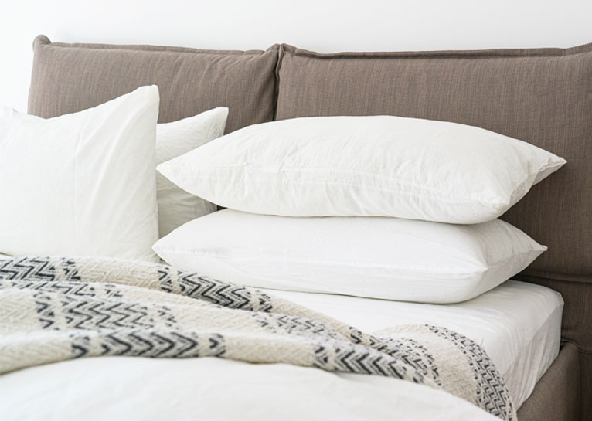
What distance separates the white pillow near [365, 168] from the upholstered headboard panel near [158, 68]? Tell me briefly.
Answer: Estimated: 2.6 feet.
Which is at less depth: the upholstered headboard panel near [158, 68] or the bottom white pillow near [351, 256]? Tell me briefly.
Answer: the bottom white pillow
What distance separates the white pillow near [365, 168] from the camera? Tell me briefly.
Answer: Depth: 6.0 feet.
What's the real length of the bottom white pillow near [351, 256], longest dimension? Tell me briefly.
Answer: Roughly 2.1 feet.
